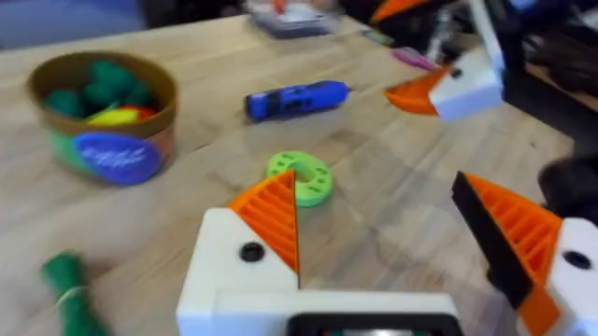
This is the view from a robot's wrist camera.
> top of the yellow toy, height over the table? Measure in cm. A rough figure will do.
Approx. 10cm
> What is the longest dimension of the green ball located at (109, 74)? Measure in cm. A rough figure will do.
Approx. 5cm
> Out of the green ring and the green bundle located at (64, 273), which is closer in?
The green bundle
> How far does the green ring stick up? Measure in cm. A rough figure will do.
Approx. 2cm
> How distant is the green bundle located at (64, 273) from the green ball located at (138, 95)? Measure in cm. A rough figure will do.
Approx. 20cm
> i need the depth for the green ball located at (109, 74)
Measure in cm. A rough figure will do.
Approx. 37cm
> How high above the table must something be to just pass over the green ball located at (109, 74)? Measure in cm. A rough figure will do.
Approx. 10cm
